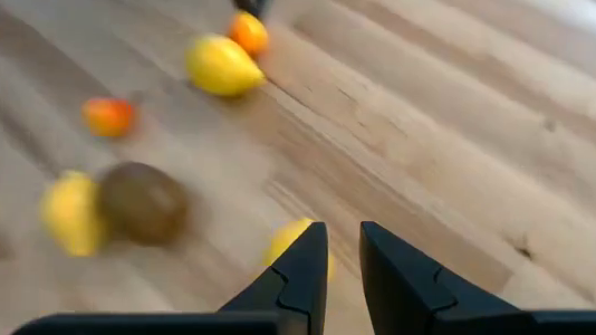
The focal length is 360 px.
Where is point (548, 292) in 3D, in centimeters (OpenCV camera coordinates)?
(15.4, 7.7, 21.3)

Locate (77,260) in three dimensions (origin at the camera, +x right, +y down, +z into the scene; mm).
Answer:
(-171, 72, 286)

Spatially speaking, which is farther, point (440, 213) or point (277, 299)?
point (440, 213)

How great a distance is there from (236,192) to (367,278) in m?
0.194

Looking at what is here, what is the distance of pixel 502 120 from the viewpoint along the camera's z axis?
0.249m

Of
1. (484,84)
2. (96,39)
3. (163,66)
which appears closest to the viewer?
(484,84)

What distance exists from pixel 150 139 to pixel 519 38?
11.76 inches

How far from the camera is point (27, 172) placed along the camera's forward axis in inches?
12.62

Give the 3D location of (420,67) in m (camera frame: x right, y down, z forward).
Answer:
(0.093, -0.076, 0.273)

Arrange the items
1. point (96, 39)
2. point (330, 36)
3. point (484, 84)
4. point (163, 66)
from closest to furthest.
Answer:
point (484, 84) → point (330, 36) → point (163, 66) → point (96, 39)

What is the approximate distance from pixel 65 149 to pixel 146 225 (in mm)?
140

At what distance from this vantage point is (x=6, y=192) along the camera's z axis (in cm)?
31.9

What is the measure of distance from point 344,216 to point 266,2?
199mm

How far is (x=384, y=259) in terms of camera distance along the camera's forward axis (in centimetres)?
7.8

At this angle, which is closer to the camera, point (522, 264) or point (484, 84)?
point (522, 264)

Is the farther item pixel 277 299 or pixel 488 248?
pixel 488 248

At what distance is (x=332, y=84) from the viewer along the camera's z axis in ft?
0.932

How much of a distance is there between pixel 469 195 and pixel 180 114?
23.2 centimetres

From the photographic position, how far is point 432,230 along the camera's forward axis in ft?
0.781

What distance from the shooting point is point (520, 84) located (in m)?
0.253

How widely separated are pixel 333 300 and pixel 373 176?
8.9cm

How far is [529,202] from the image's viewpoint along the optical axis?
0.755ft

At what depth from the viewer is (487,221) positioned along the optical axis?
232mm
